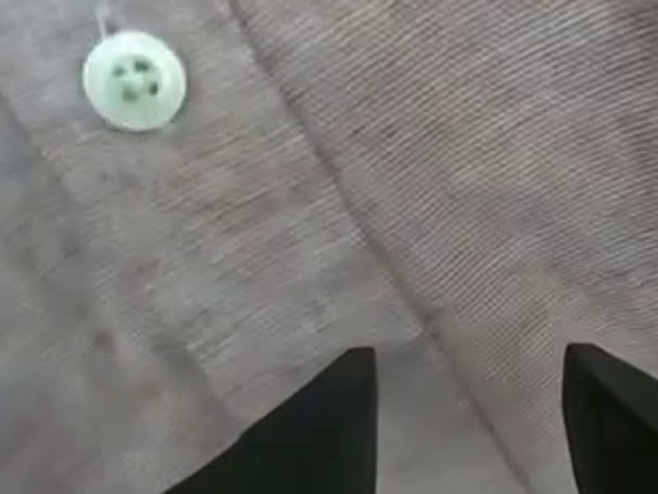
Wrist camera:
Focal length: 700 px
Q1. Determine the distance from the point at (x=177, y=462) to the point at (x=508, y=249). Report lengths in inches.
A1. The point at (x=177, y=462) and the point at (x=508, y=249) are 3.0 inches apart.

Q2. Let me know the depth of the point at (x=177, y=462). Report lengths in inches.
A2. The estimated depth of the point at (x=177, y=462) from the camera is 5.4 inches.

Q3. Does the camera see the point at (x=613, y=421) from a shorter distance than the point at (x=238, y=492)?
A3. Nope.

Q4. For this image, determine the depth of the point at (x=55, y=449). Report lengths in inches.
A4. The point at (x=55, y=449) is at a depth of 5.3 inches.

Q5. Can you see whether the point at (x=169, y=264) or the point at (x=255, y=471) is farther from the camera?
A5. Of the point at (x=169, y=264) and the point at (x=255, y=471), the more distant from the viewpoint is the point at (x=169, y=264).

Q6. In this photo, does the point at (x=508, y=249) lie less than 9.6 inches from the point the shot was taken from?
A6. Yep.

